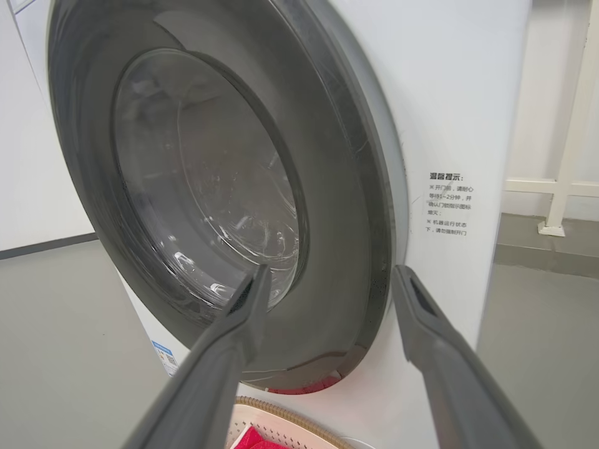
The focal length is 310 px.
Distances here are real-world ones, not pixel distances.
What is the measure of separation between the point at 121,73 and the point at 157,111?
56mm

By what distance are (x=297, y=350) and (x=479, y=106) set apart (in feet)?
0.900

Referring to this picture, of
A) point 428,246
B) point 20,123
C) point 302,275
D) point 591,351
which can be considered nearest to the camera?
point 428,246

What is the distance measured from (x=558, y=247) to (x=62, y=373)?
1517 millimetres

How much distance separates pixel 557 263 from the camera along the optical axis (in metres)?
0.899

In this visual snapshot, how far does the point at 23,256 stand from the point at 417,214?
2212mm

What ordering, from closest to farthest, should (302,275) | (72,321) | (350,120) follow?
(350,120)
(302,275)
(72,321)

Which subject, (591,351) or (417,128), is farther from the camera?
(591,351)

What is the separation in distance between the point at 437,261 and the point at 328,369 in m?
0.151

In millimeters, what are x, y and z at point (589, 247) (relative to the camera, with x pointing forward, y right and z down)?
(882, 913, 68)

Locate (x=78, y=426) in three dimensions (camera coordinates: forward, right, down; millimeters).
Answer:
(663, -496, 453)

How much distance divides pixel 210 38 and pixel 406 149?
16.9cm

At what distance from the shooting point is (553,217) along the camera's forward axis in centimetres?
95.8

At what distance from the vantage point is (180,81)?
338 mm

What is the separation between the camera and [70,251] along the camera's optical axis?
1.723 meters

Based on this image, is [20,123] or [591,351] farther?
[20,123]

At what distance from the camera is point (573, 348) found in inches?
25.27

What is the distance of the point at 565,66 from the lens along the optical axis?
864mm

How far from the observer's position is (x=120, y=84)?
14.35 inches

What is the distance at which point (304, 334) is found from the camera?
1.013 feet

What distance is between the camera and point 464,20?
183mm

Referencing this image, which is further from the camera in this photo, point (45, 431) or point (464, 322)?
point (45, 431)

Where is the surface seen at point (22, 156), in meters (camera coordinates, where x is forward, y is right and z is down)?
(1.664, -1.435, -0.350)
